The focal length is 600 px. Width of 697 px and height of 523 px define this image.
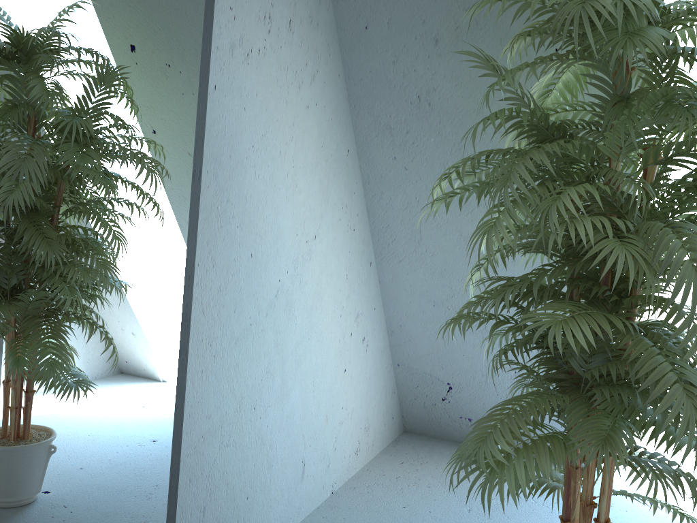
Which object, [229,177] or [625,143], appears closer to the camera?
[625,143]

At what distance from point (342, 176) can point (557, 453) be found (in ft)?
4.94

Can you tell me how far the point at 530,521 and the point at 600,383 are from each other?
145 centimetres

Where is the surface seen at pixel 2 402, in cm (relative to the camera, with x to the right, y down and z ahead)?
(-66, 27, 116)

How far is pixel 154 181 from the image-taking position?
1.50 metres

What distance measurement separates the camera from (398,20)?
7.32ft

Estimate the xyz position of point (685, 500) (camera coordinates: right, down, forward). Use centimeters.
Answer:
(169, 119, 302)

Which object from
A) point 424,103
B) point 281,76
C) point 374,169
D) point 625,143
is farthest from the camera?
point 374,169

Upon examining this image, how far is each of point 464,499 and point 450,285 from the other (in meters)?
0.99

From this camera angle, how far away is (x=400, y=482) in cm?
294

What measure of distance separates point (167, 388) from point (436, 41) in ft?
5.04

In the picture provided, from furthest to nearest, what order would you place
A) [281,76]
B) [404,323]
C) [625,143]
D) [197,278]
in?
[404,323] > [281,76] > [197,278] > [625,143]

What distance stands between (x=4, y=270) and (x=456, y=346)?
7.83 feet

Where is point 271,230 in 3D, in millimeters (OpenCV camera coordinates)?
(-256, -104, 2020)

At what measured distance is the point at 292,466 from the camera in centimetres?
233

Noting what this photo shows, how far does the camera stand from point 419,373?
11.1 ft

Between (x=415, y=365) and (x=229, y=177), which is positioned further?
(x=415, y=365)

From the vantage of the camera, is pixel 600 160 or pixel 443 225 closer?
pixel 600 160

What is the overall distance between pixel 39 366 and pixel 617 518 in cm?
256

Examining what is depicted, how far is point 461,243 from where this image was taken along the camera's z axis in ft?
8.98

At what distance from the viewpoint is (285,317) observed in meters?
2.17

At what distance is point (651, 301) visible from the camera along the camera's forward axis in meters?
1.39

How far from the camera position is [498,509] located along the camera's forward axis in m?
2.73
